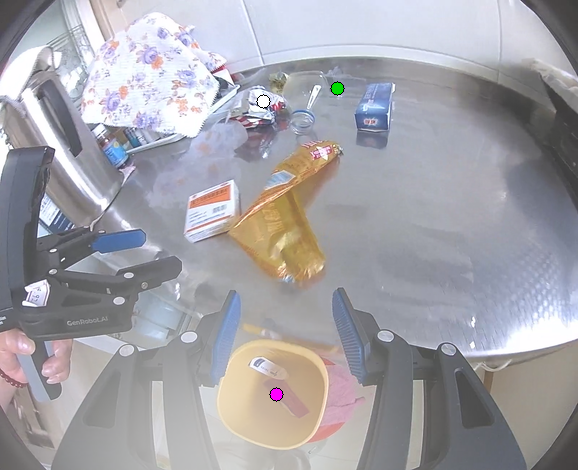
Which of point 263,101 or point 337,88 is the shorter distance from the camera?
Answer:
point 263,101
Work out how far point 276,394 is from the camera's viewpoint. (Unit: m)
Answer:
~0.496 meters
